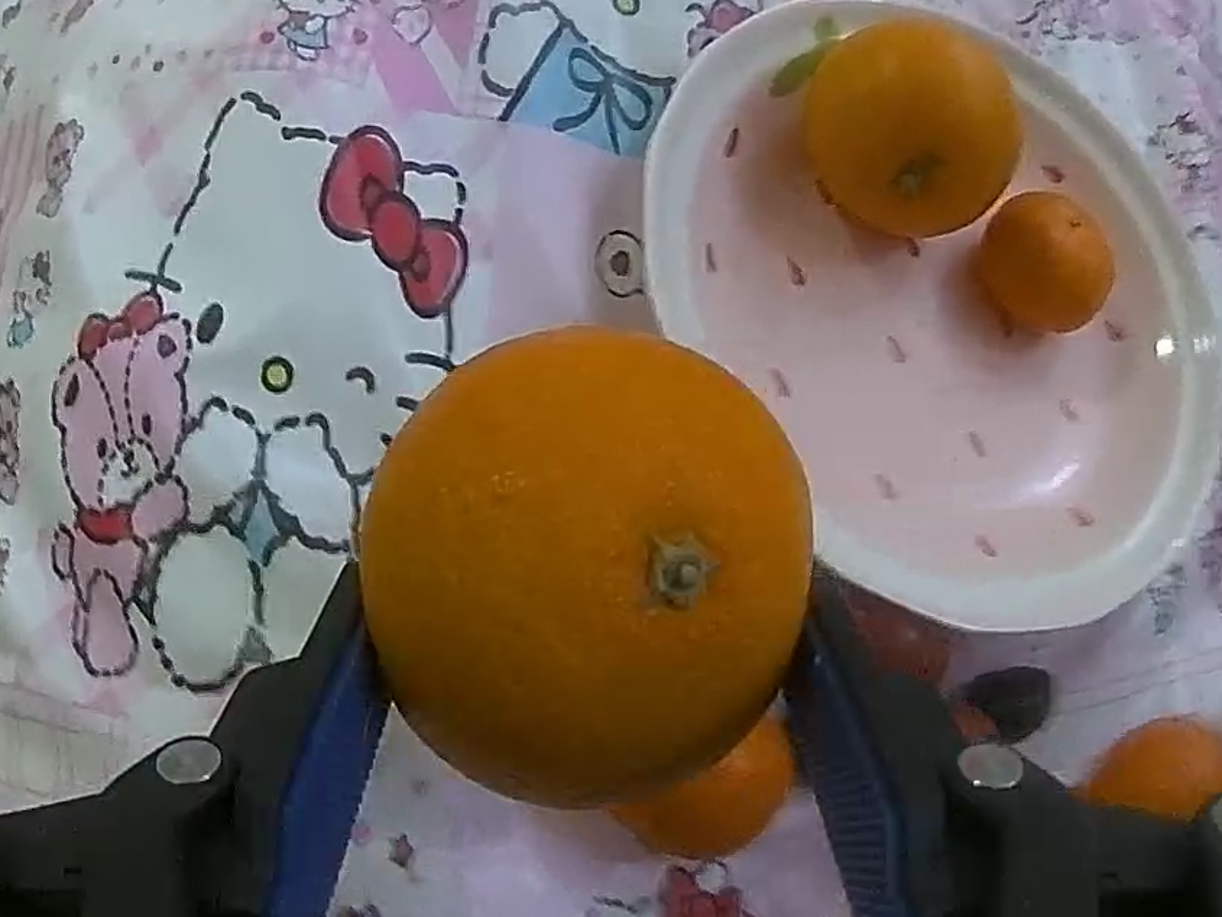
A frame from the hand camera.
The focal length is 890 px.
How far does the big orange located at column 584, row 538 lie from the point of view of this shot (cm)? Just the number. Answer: 9
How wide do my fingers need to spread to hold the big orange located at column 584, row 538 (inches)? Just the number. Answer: 2
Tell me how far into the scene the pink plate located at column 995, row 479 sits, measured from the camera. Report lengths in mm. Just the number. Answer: 237
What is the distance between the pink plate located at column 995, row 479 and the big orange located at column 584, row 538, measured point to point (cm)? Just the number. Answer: 19
